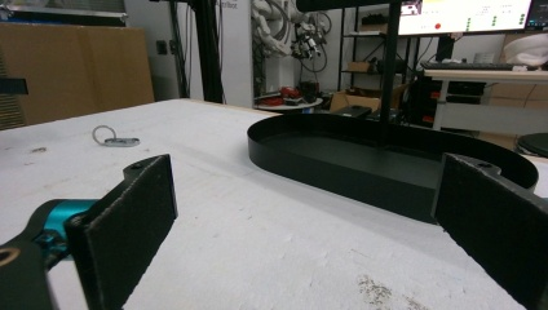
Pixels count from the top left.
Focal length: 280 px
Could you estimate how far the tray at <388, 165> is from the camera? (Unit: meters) Approximately 0.311 meters
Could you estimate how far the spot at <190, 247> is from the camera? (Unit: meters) Approximately 0.197 meters
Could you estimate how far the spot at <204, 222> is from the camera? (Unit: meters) Approximately 0.224 meters
